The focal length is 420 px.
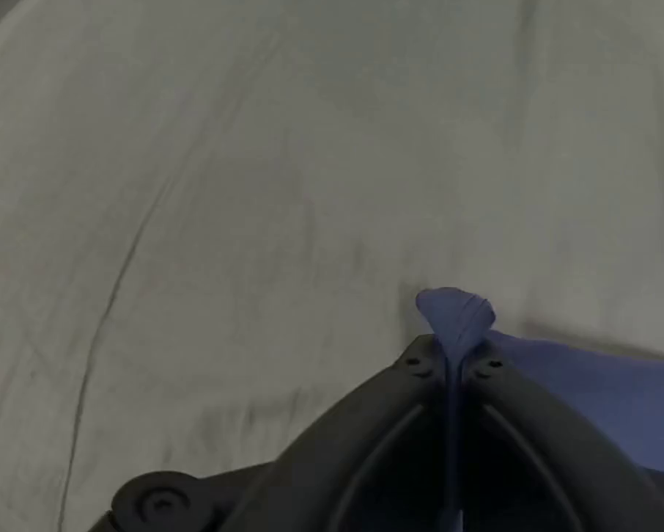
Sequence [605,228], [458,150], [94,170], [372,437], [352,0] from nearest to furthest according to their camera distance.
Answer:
[372,437] → [605,228] → [458,150] → [94,170] → [352,0]

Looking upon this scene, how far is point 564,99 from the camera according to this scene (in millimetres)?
208

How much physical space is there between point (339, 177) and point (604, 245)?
138mm

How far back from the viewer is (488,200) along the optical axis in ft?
0.63

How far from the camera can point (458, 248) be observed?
186mm

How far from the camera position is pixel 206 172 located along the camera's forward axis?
0.22 meters

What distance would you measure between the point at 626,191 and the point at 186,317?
0.763 ft

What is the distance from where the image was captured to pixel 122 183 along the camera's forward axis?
0.23 meters

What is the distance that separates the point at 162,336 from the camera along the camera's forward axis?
192 millimetres

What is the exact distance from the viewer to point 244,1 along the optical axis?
28.3cm

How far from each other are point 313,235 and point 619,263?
150mm

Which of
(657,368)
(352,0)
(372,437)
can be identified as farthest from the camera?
(352,0)

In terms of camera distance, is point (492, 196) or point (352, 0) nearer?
point (492, 196)

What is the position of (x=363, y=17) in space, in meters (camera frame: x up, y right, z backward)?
(0.172, 0.014, -0.256)

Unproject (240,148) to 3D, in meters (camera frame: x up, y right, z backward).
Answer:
(0.062, -0.052, -0.225)

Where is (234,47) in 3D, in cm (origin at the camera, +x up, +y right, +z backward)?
(14.3, -7.5, -26.0)

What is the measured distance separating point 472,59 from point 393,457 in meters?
0.24

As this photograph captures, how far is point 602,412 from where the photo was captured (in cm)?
14.8

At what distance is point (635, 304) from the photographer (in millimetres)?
161

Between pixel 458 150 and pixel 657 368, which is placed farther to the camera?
pixel 458 150

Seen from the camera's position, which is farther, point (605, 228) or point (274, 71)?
point (274, 71)

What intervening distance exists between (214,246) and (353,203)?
0.236 feet

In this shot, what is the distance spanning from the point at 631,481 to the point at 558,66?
10.10 inches
